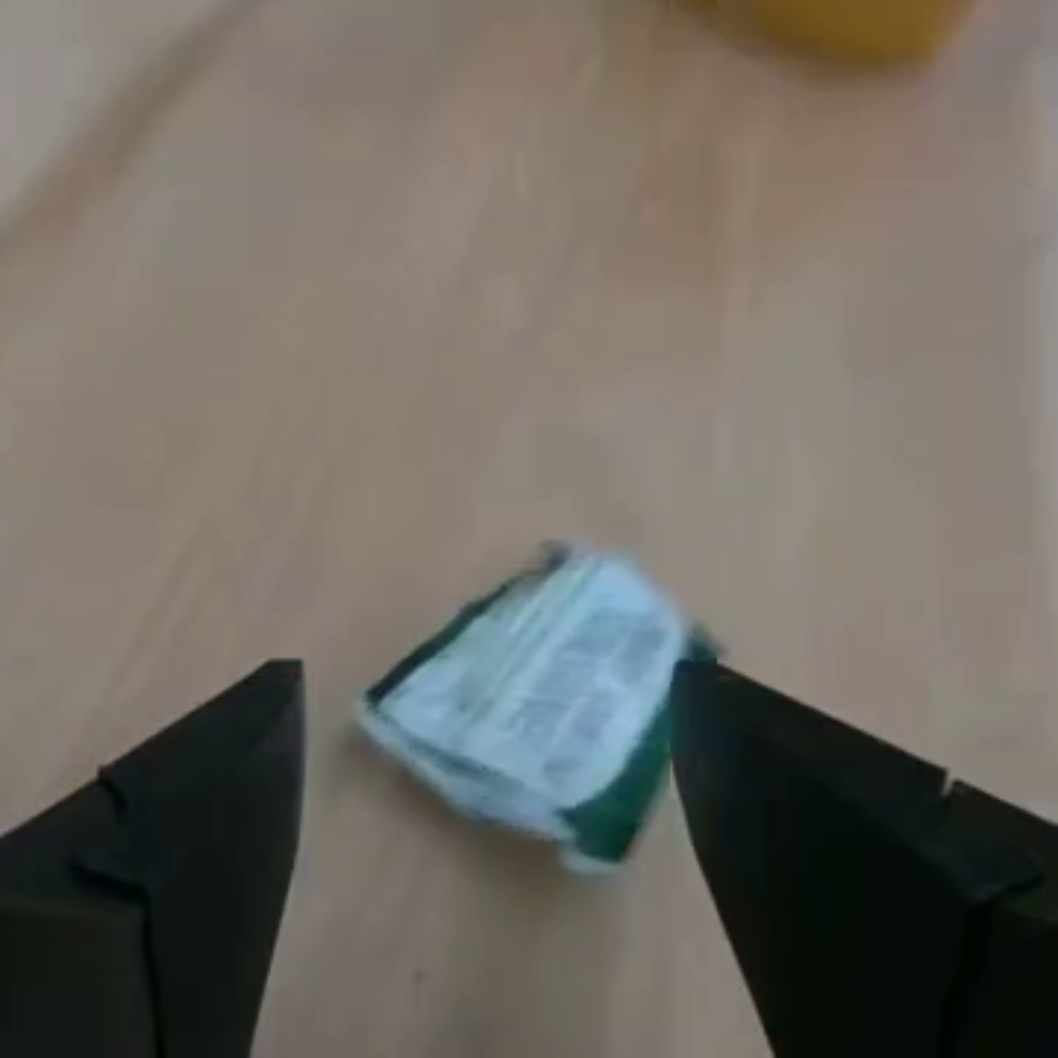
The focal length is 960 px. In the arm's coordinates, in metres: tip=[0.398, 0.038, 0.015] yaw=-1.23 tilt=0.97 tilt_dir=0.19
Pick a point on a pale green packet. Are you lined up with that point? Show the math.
Pale green packet: pixel (521, 706)
Going straight down, the gripper lands at: (448, 751)
Offset right in the image ≈ 0.011 m
Offset up in the image ≈ 0.007 m
Image right, in the arm's axes = (cos(yaw), sin(yaw)) = (cos(-1.23), sin(-1.23)) = (0.334, -0.942)
Image up, in the arm's axes = (-sin(yaw), cos(yaw)) = (0.942, 0.334)
Move = offset right × image right + offset up × image up = 0.011 × (0.334, -0.942) + 0.007 × (0.942, 0.334) = (0.010, -0.008) m
Target = tip + move = (0.398, 0.038) + (0.010, -0.008) = (0.408, 0.030) m
Distance to move = √(0.010² + (-0.008)²) = 0.013 m
Lined up (within 0.02 m)? 0.013 < 0.02, so yes
